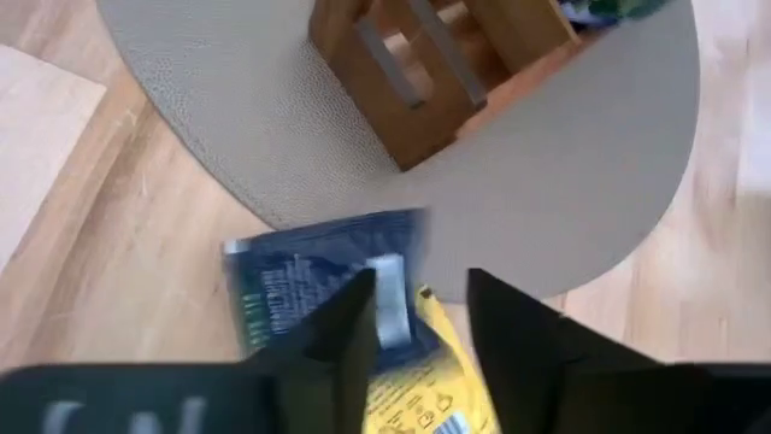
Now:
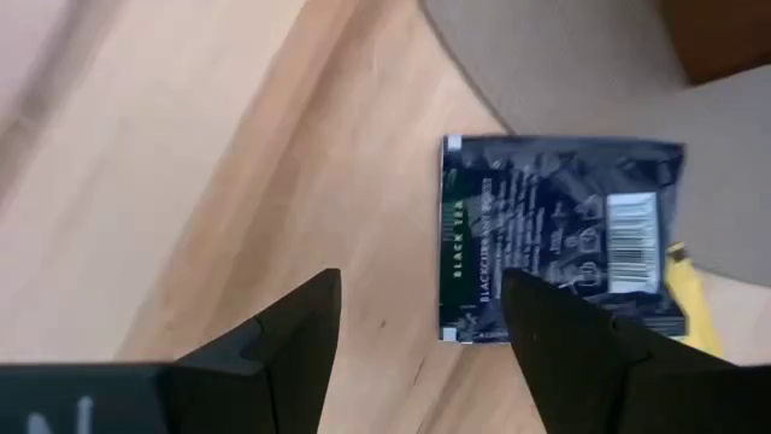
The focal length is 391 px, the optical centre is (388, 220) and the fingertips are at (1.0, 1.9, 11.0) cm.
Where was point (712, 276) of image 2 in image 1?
[450, 305]
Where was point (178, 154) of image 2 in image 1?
out of view
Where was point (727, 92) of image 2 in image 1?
[429, 172]
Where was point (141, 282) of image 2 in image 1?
out of view
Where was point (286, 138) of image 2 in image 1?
[62, 259]
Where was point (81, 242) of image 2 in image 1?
out of view
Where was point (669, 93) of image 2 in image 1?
[389, 179]
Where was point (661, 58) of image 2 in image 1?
[378, 156]
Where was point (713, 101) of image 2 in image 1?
[422, 178]
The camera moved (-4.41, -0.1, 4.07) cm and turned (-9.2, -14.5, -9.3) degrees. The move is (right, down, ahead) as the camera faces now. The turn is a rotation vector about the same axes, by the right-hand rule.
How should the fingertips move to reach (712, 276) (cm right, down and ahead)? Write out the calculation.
In image 1: (450, 305)
Lens distortion: small
With the camera's turn undone = (450, 305) rotated by (9.2, 14.5, 9.3) degrees = (544, 262)
Shift in x = 544 - 712 = -168 px
Pixels from centre = 544 - 388 = 156 px
Depth = (focal length · move right - pixels from centre · move ahead) / shift = (391 · (-4.41) - 156 · 4.07) / (-168) = (-1724.31 - 634.92) / (-168) = -2359.23 / (-168) = 14.0 cm
Right of the camera ≈ 11.8 cm
Down from the camera ≈ 2.0 cm
Offset = (right, down, depth) - fingertips = (11.8, 2.0, 14.0) - (1.0, 1.9, 11.0) = (10.8, 0.1, 3.0) cm
If I closed now, would that point be between the fingertips? no
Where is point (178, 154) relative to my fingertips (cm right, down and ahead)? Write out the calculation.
In image 1: out of view, so can't triangulate
Depth by eye ≈ 11.1 cm
Right of the camera = (x - centre x) · depth / focal length = (178 - 388) · 11.1 / 391 = -6.0 cm
Down from the camera = (y - centre y) · depth / focal length = (154 - 220) · 11.1 / 391 = -1.9 cm
Offset = (right, down, depth) - fingertips = (-6.0, -1.9, 11.1) - (1.0, 1.9, 11.0) = (-7.0, -3.8, 0.1) cm
If I closed now, would that point be between the fingertips? no
